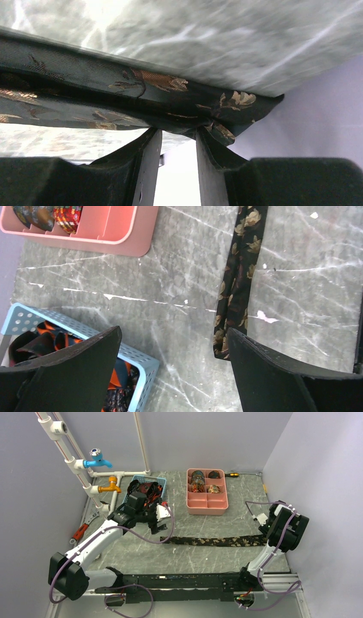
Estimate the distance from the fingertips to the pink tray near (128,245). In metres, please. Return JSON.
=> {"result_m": 0.212}
